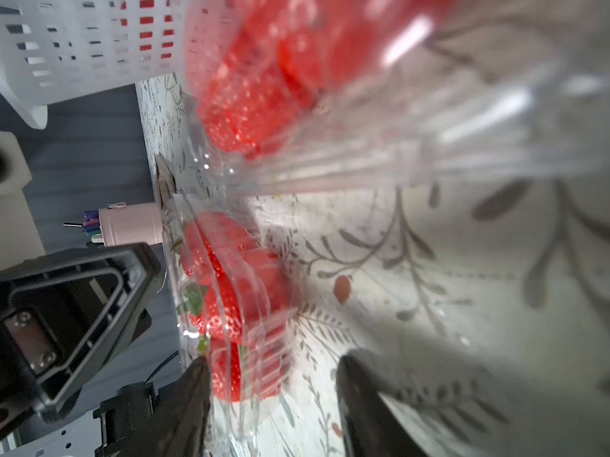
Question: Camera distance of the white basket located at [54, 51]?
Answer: Somewhere near 12.8 cm.

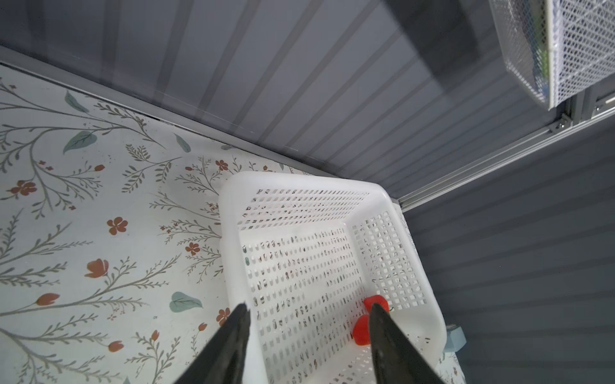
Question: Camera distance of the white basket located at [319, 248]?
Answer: Somewhere near 38.3 cm.

